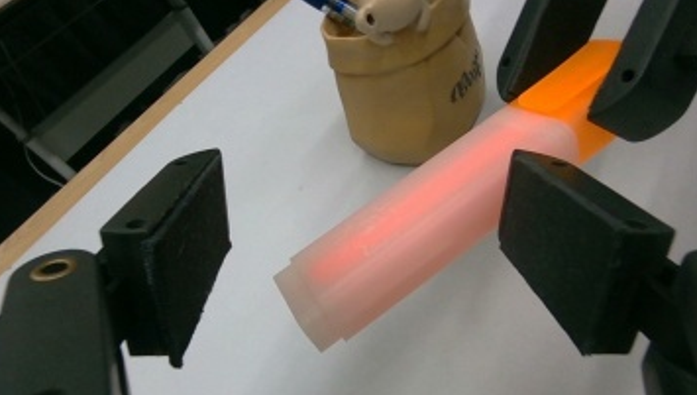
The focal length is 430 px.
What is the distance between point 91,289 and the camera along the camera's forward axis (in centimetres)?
6.4

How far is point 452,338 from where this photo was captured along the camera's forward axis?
168mm

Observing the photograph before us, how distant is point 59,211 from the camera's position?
0.395 metres

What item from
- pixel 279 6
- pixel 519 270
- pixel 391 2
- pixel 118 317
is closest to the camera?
pixel 118 317

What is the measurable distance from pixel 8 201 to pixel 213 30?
1336mm

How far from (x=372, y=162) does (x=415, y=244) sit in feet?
0.497

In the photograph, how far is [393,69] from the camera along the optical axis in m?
0.196

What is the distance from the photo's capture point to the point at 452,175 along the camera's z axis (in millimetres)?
107

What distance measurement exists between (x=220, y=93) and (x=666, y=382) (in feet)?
1.271

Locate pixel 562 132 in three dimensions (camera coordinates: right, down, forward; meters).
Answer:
(0.052, -0.016, 0.105)

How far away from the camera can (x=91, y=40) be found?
5.861ft

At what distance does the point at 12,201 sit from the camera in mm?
1469

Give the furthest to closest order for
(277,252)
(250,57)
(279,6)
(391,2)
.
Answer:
1. (279,6)
2. (250,57)
3. (277,252)
4. (391,2)

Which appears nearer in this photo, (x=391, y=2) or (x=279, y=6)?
(x=391, y=2)

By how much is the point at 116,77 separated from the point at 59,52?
36.7 centimetres

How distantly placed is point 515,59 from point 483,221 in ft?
0.187

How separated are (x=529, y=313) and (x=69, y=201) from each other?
1.359 feet

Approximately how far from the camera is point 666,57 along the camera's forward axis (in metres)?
0.096

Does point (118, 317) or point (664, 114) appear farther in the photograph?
point (664, 114)

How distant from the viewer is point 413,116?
0.213m

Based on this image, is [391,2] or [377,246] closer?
[377,246]

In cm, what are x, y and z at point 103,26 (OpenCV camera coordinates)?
(-106.3, -74.1, 180.6)

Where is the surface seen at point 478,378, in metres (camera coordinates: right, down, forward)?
(0.047, 0.066, 0.156)
